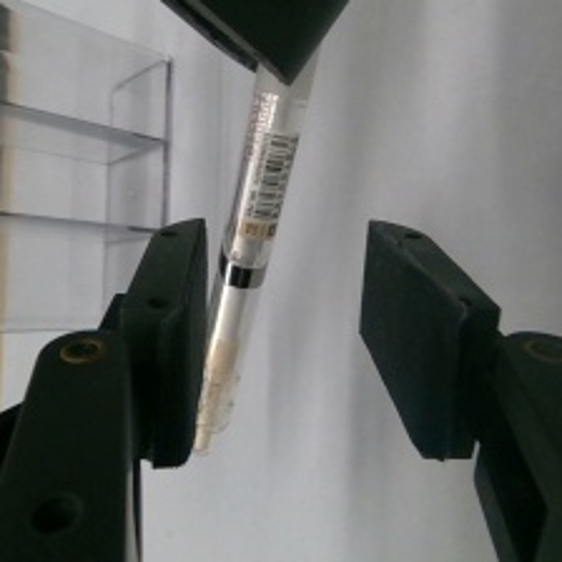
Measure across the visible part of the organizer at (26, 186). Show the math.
Actual size ≈ 12.3 cm
Opposite edges: (17, 329), (37, 9)
Apparent size = sqrt((37 - 17)^2 + (329 - 9)^2) = 321 px
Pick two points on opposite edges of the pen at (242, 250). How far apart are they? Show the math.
Actual size ≈ 1.2 cm
Opposite edges: (221, 246), (270, 257)
Apparent size = sqrt((270 - 221)^2 + (257 - 246)^2) = 50 px
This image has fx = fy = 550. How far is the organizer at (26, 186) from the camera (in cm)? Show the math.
Depth = focal length * actual size / apparent size = 550 * 12.3 / 321 = 21.1 cm
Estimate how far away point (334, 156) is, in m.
0.178
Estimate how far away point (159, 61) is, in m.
0.251
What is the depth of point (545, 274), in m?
0.129
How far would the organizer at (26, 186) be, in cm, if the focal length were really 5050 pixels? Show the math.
Depth = focal length * actual size / apparent size = 5050 * 12.3 / 321 = 193.5 cm
